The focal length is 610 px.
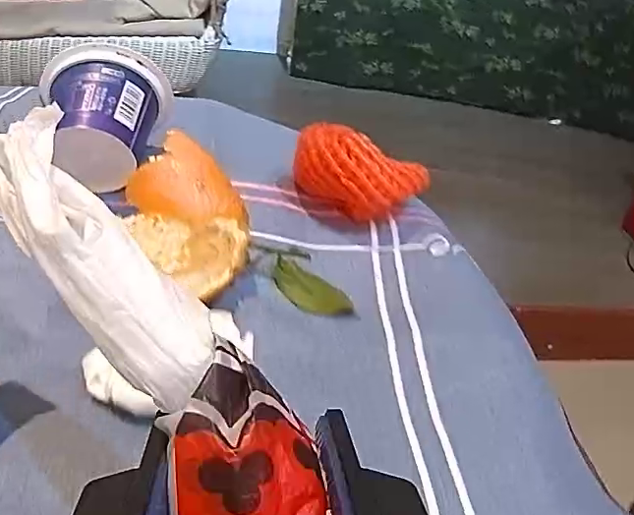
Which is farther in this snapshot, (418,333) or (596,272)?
(596,272)

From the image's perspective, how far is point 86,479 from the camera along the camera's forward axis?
0.192 metres

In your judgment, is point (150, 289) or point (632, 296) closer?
point (150, 289)

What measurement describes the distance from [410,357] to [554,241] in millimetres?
1355

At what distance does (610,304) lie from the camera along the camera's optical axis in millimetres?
1308

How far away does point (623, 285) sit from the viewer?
4.574ft

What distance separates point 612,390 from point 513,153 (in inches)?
38.59

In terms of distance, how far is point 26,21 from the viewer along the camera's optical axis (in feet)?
4.457

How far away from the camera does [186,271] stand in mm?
292

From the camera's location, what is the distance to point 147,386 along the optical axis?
11.2cm

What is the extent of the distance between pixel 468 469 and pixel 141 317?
0.165 m

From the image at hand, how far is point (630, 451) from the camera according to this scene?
1.098 metres

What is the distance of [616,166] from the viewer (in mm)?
2130

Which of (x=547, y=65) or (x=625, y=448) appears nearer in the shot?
(x=625, y=448)

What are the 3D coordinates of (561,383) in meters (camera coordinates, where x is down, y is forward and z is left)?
(0.273, 1.253, -0.549)

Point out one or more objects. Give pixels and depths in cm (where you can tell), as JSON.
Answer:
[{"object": "purple yogurt cup", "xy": [103, 109], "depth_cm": 34.3}, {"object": "white tissue", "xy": [118, 384]}, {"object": "orange foam net", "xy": [354, 168]}, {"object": "long white twisted bag", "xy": [93, 257], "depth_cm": 11.0}, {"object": "green leaf", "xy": [310, 286], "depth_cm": 32.9}]

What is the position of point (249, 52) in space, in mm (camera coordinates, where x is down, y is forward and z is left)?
(-898, 2538, 283)
